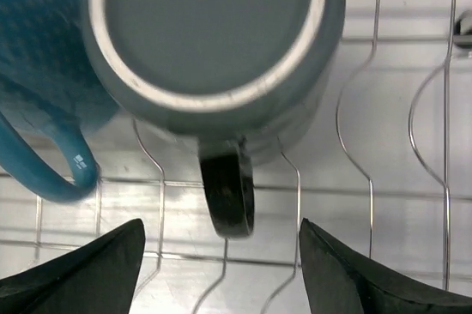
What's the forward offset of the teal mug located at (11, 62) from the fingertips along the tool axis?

Around 3cm forward.

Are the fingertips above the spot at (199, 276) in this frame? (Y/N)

Y.

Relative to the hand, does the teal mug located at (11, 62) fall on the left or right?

Going by the photo, left.

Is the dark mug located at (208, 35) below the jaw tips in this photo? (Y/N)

N.

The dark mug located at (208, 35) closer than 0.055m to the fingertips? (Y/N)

N

